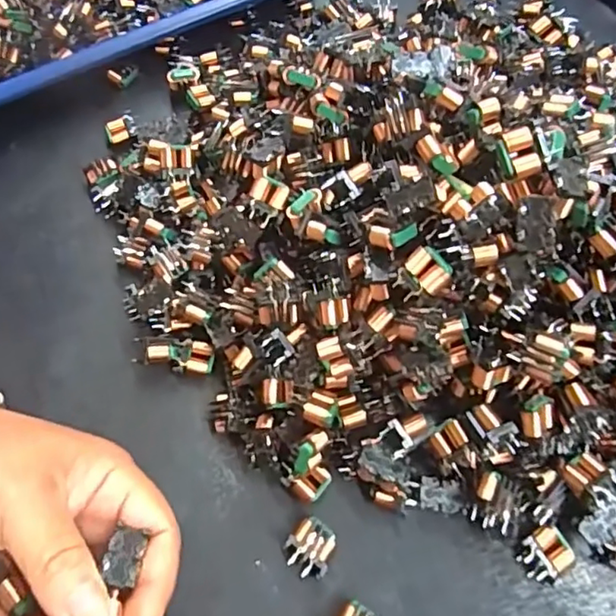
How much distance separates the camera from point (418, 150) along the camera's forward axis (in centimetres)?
24.7

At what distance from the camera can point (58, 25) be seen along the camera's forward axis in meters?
0.354

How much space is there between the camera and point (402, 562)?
303mm

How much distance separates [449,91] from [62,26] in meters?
0.274

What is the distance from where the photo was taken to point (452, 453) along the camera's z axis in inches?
11.41

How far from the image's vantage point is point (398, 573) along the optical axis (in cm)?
30.1

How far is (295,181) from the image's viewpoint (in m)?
0.292

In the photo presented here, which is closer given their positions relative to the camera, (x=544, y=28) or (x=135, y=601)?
(x=135, y=601)

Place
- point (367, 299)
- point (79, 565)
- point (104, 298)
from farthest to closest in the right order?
1. point (104, 298)
2. point (367, 299)
3. point (79, 565)

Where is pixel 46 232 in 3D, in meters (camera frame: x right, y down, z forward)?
(-0.163, -0.049, 0.346)

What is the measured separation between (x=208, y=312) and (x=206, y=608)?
136mm

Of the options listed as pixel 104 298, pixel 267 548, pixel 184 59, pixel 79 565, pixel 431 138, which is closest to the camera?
pixel 79 565

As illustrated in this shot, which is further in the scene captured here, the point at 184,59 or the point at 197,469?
the point at 184,59

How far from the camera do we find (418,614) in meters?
0.297

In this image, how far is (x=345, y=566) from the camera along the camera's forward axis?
11.82 inches

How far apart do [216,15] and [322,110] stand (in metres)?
0.152

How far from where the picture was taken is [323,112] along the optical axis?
28.2cm

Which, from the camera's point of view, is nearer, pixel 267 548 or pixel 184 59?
pixel 267 548

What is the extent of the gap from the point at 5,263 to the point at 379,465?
0.242 m

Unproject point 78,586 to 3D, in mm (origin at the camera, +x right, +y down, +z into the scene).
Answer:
(-80, 93, 215)

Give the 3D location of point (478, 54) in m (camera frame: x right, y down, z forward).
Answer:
(0.091, -0.137, 0.290)

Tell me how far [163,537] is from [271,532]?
0.074 m

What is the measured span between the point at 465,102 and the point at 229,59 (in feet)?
0.624
